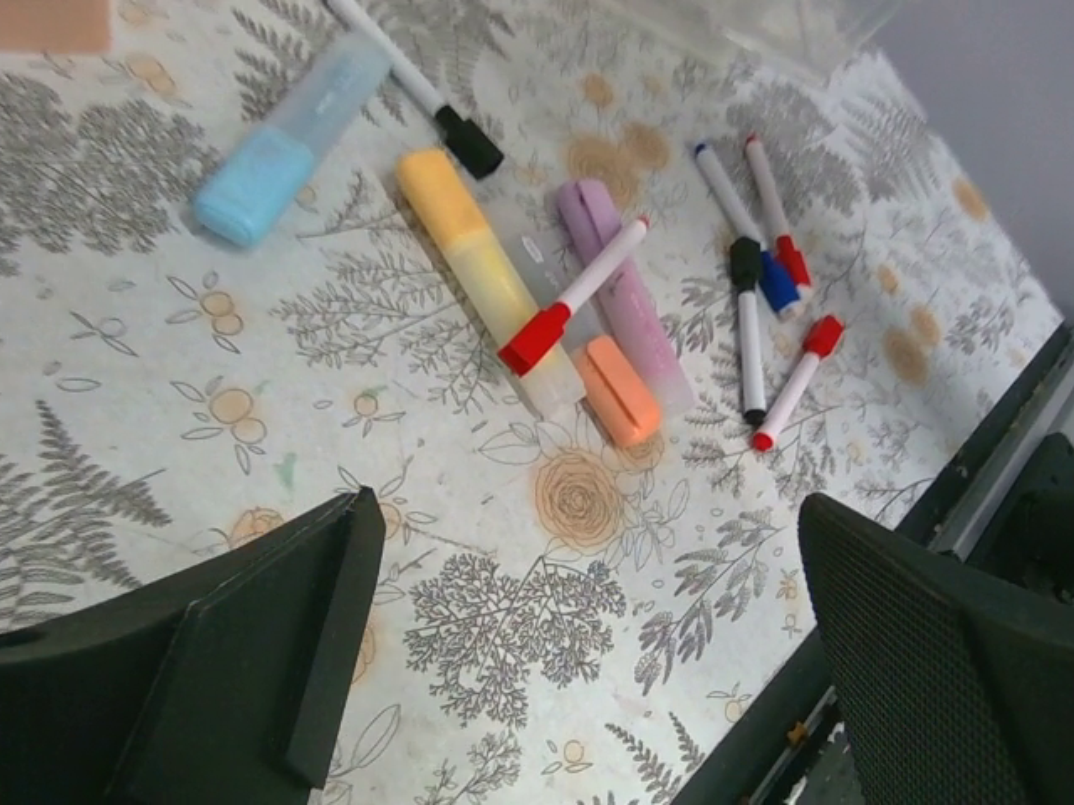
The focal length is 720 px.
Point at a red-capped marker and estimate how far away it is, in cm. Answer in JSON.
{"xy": [826, 331], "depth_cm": 39.0}
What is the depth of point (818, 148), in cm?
48.1
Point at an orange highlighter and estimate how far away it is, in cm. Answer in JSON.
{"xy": [447, 208], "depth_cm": 28.2}
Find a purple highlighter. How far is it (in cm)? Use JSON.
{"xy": [584, 200], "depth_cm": 32.4}
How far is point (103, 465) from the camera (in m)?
0.206
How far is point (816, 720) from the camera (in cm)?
30.9
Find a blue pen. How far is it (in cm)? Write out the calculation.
Location: (249, 192)
Endpoints: (268, 115), (319, 161)
Apparent span = sqrt((319 - 268)**2 + (161 - 115)**2) = 69 px
Physical span ~ 2.4 cm
Distance = focal length * physical span / apparent span = 720 * 2.4 / 69 = 25.0 cm
